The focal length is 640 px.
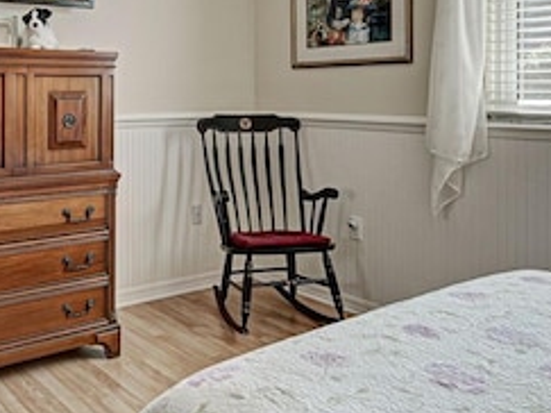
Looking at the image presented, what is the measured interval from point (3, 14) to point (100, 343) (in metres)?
1.56

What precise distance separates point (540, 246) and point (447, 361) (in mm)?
1780

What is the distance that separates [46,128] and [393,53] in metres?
1.75

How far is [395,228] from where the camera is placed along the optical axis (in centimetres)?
340

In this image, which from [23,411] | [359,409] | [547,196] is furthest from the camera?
[547,196]

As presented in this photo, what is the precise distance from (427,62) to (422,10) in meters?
0.25

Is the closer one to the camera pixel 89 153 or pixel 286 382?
pixel 286 382

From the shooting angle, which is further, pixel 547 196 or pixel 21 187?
pixel 547 196

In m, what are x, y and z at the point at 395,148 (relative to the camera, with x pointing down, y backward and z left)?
(-0.30, -3.34, -0.55)

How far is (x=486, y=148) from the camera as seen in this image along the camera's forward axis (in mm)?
3000

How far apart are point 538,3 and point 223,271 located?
1976 millimetres

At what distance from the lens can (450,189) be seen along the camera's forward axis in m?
3.14

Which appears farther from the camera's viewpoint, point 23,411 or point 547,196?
point 547,196

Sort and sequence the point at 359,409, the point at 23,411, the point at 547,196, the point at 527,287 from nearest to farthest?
the point at 359,409
the point at 527,287
the point at 23,411
the point at 547,196

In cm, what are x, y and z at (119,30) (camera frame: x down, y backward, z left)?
(-93, -321, 83)

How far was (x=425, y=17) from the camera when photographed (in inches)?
124

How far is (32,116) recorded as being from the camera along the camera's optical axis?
241 centimetres

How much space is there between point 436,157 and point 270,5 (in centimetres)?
143

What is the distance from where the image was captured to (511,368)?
1.31 metres

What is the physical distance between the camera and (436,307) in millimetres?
1613

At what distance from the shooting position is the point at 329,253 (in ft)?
11.9

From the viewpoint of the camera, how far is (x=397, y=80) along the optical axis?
10.8ft

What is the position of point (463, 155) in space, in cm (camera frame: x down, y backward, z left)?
(-24, -298, -77)
